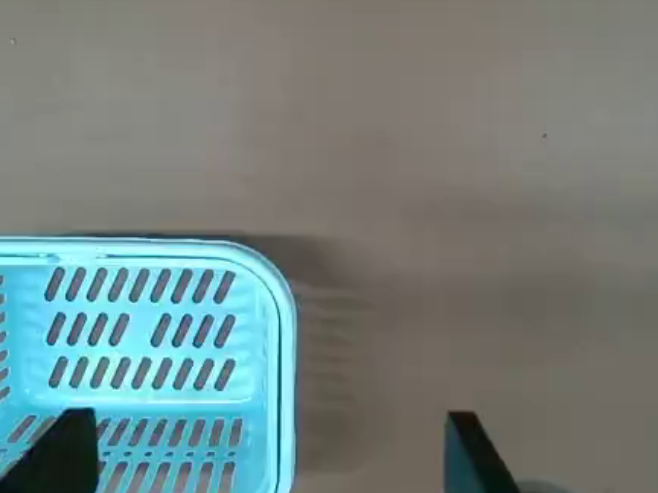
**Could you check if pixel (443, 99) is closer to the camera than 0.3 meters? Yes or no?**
No.

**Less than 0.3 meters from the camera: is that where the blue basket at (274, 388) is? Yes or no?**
No.

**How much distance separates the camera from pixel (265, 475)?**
0.456 meters.

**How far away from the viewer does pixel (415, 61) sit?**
0.578 meters.

